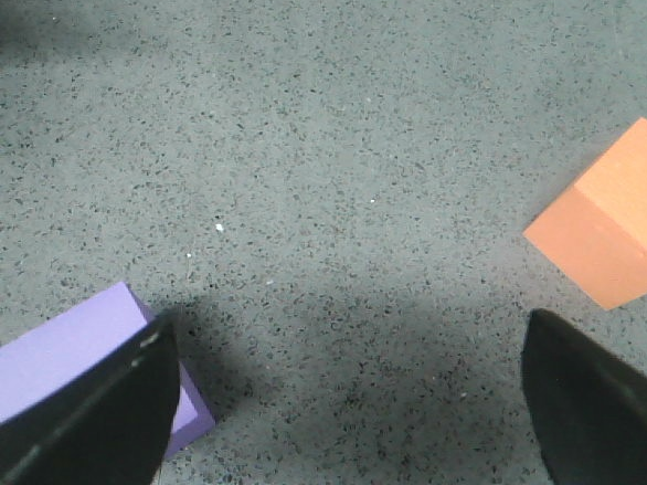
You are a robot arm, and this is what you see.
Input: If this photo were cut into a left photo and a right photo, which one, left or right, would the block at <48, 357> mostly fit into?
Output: left
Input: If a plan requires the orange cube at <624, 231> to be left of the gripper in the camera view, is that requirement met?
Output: no
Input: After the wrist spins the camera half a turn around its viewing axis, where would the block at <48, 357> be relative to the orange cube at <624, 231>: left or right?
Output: right
